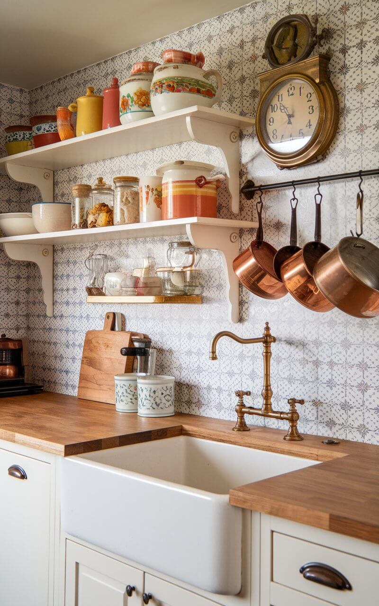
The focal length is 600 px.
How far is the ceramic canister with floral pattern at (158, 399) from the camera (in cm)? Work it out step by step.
Opposite edges: (155, 375), (155, 417)
Real span: about 15.1 cm
Span in the image = 417 - 375 = 42 px
Depth = focal length * real span / span in the image = 600 * 15.1 / 42 = 215.7 cm
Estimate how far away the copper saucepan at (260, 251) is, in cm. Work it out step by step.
Opposite edges: (260, 195), (285, 295)
Real span: about 32.2 cm
Span in the image = sqrt((285 - 260)^2 + (295 - 195)^2) = 103 px
Depth = focal length * real span / span in the image = 600 * 32.2 / 103 = 187.6 cm
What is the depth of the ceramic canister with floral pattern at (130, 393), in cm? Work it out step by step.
Opposite edges: (130, 373), (130, 413)
Real span: about 14.8 cm
Span in the image = 413 - 373 = 40 px
Depth = focal length * real span / span in the image = 600 * 14.8 / 40 = 222.0 cm
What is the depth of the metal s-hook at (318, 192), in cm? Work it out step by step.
Opposite edges: (318, 177), (318, 205)
Real span: about 8.5 cm
Span in the image = 205 - 177 = 28 px
Depth = focal length * real span / span in the image = 600 * 8.5 / 28 = 182.1 cm
